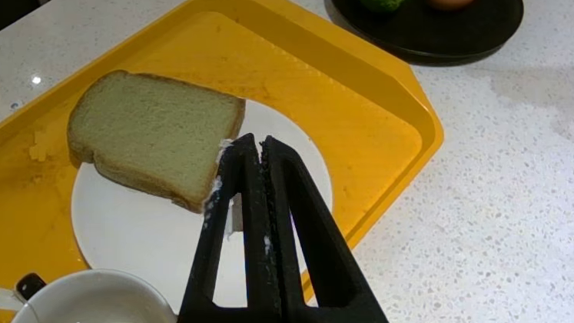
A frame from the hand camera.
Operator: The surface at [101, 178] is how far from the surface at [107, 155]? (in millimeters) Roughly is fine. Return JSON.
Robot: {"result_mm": 20}
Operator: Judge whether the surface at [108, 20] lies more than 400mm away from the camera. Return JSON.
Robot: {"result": true}
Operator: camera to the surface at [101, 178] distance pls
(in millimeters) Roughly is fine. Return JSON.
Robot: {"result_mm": 390}
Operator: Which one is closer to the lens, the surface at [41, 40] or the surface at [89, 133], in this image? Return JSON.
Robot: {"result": "surface at [89, 133]"}
